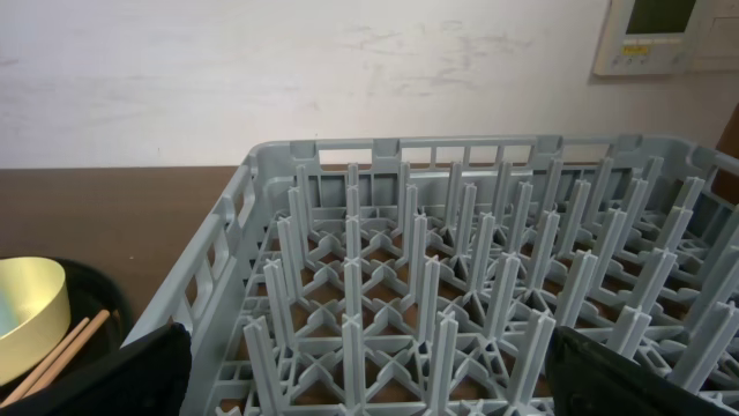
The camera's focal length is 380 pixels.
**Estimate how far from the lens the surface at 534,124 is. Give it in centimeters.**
57.9cm.

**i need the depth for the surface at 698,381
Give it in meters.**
0.233m.

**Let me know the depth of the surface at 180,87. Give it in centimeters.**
55.8cm.

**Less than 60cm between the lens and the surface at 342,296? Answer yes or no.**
Yes.

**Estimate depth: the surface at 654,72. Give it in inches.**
20.9in.

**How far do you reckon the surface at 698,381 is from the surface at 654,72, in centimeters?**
47.1cm.

